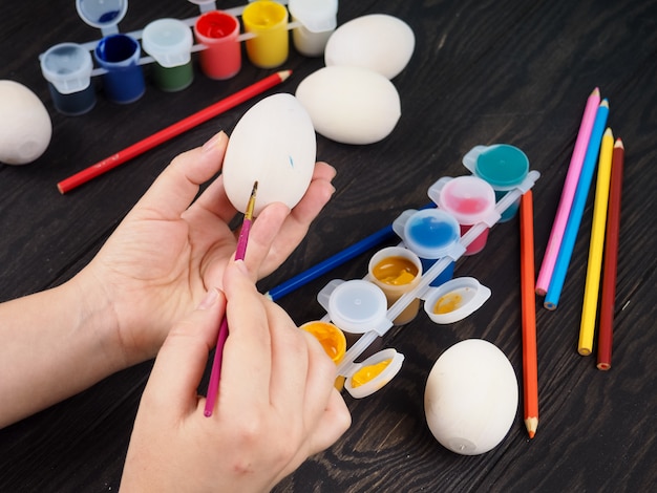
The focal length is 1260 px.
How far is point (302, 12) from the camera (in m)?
0.901
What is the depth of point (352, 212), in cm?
84.5
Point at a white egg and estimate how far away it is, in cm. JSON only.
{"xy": [271, 154], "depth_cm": 71.0}
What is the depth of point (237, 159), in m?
0.716
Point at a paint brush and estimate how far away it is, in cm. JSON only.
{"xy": [225, 320], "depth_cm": 64.2}
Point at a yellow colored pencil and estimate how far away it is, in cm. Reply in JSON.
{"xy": [596, 245], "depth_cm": 81.9}
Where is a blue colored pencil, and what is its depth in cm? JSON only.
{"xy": [576, 208], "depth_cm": 83.3}
